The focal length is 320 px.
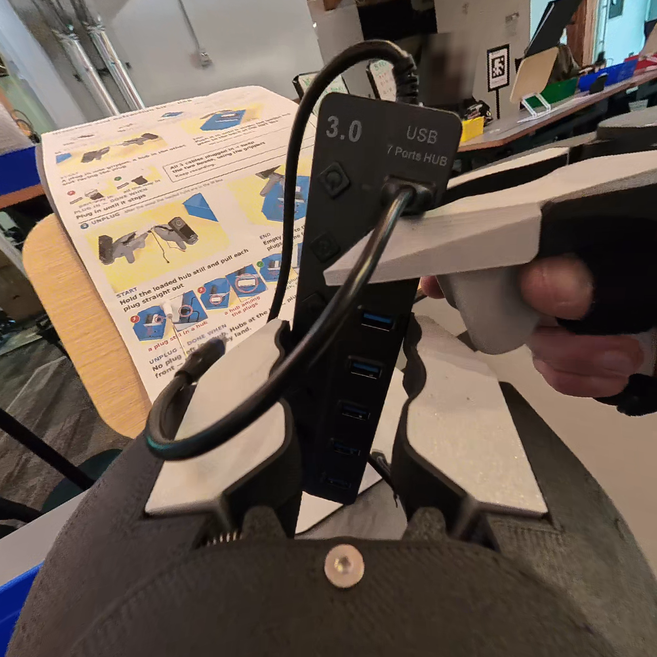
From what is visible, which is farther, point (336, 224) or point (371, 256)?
point (336, 224)

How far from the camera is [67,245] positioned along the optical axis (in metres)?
0.295

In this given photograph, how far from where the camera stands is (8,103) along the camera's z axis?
188.7 cm

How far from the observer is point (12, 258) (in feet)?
10.158

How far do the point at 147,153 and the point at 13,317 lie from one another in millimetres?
6339

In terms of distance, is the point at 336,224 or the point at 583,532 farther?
the point at 336,224

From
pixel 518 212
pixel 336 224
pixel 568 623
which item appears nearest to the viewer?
pixel 568 623

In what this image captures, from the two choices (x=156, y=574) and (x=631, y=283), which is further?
(x=631, y=283)

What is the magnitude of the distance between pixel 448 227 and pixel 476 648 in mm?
90

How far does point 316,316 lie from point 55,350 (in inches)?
191.57

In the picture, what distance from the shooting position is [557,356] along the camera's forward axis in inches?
4.93

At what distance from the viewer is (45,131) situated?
3122mm

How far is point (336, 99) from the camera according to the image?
100mm

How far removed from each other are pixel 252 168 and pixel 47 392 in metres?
3.478

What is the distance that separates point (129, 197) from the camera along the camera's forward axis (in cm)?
31.9

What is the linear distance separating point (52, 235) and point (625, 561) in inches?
15.68

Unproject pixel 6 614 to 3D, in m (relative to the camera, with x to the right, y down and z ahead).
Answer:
(-0.251, 0.225, 0.254)

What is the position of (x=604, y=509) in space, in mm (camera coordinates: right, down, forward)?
(52, 34, 55)

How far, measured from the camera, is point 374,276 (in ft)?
0.329

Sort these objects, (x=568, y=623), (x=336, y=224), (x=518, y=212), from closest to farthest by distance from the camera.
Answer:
(x=568, y=623), (x=518, y=212), (x=336, y=224)

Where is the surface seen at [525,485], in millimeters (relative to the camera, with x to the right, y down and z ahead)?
(40, 32, 60)

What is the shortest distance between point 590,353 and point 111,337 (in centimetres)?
31.4

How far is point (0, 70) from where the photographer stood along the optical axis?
2953 millimetres
